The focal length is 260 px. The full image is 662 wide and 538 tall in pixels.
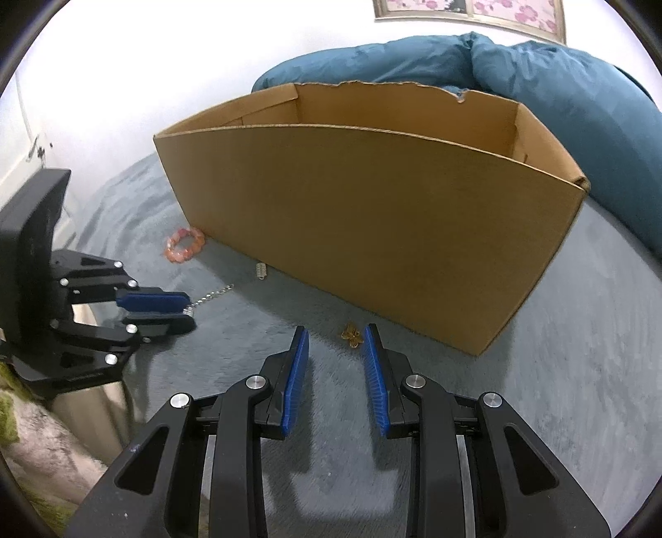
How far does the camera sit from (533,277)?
0.243 ft

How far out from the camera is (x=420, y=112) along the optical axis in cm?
23.1

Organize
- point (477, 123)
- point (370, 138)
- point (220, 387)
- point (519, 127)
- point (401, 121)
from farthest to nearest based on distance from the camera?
1. point (401, 121)
2. point (477, 123)
3. point (519, 127)
4. point (220, 387)
5. point (370, 138)

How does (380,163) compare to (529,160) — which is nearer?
(380,163)

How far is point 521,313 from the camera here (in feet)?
0.465

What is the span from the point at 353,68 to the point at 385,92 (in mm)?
445

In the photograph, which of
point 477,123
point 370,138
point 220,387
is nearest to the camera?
point 370,138

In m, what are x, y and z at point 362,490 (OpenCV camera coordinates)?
(0.011, 0.100, 0.084)

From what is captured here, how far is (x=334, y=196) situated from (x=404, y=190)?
3.2 cm

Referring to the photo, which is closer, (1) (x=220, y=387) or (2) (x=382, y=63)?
(1) (x=220, y=387)

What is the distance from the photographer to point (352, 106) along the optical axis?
0.877ft

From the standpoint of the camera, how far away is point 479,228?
0.249ft

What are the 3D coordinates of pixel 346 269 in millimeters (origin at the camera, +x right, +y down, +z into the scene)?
(4, -2, 135)

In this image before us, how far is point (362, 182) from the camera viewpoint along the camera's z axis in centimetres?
8.9

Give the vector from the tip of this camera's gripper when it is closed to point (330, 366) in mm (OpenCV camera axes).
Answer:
(-6, 15, 4)

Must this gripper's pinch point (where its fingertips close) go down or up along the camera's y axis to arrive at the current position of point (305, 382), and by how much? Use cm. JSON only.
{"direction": "down", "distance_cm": 2.2}

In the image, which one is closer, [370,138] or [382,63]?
[370,138]

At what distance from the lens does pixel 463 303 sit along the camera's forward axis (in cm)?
10.5

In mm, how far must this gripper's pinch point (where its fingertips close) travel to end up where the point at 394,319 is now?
37

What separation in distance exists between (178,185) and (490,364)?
0.278 meters

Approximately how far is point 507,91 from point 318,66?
21.74 inches

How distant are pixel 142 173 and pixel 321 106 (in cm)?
42.8

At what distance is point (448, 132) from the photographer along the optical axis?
0.229 metres

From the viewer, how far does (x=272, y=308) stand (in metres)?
0.163

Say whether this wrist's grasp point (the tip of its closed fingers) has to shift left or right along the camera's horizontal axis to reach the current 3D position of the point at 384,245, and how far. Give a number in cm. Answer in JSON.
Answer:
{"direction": "right", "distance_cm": 1.9}

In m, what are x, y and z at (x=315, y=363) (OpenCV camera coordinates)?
(-0.013, 0.050, 0.135)

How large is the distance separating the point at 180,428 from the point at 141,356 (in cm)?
13.7
